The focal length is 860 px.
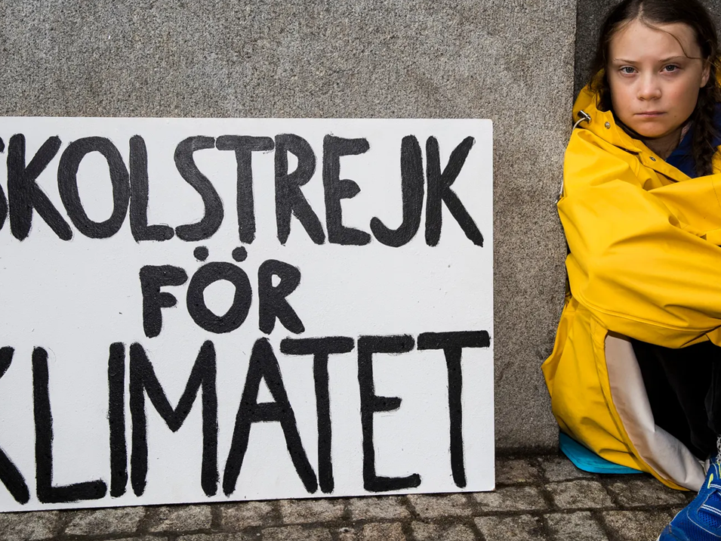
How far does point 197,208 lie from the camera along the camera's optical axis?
106 inches

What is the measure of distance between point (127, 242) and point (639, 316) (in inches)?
60.7

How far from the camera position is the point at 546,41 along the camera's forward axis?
280 centimetres

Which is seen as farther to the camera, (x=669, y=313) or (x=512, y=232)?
(x=512, y=232)

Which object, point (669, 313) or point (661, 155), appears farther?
point (661, 155)

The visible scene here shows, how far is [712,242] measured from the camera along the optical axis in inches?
96.5

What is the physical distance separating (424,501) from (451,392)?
350 mm

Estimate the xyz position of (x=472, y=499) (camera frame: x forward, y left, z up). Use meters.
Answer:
(2.67, -0.35, -0.72)

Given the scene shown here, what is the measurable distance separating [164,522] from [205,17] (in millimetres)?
1530

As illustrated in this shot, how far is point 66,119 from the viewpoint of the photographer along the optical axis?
2.68m

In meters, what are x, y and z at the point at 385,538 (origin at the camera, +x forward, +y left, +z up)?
(2.44, -0.07, -0.76)

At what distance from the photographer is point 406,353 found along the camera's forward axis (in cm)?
273

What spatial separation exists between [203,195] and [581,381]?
1.35 metres

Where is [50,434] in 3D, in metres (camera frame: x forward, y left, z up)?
(2.66, 0.93, -0.50)

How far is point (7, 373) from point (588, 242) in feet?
5.82

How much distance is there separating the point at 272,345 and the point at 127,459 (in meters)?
0.55

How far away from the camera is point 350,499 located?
2689 millimetres

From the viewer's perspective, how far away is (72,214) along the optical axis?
2681mm

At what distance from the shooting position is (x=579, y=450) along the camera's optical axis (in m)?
2.97

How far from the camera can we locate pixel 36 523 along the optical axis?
2.56 m
